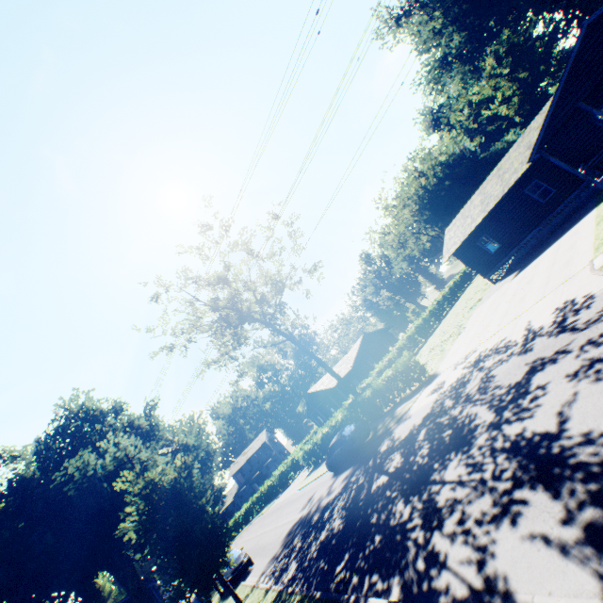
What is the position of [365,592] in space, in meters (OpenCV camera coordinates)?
(1.50, 6.85, 7.11)

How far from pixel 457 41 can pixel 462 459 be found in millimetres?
45922

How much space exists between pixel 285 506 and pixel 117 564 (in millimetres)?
20202

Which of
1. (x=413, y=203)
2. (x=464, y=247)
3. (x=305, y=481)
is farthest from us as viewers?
(x=413, y=203)

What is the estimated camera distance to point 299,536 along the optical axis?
15922 mm

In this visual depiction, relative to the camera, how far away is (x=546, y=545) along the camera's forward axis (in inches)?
169

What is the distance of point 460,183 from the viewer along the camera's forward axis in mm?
48156

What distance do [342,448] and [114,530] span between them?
2528 centimetres

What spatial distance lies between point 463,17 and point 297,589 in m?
51.9

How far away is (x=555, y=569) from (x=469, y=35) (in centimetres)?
4789

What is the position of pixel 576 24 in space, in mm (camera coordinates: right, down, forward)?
(37548, -37805, 41219)

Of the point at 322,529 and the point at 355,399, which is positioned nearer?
the point at 322,529

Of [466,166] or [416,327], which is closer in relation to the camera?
[416,327]

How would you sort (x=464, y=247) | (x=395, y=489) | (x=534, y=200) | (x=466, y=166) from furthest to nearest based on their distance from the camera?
(x=466, y=166)
(x=464, y=247)
(x=534, y=200)
(x=395, y=489)

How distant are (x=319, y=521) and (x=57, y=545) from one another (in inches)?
1001

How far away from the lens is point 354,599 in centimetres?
698

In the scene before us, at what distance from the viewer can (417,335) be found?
1564 inches

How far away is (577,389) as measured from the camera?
20.7ft

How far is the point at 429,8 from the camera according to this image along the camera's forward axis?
112ft

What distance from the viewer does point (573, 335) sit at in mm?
8156

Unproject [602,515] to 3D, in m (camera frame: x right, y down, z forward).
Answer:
(3.96, 2.82, 3.96)

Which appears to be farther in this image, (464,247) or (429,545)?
(464,247)

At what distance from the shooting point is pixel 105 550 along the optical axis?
2892 centimetres
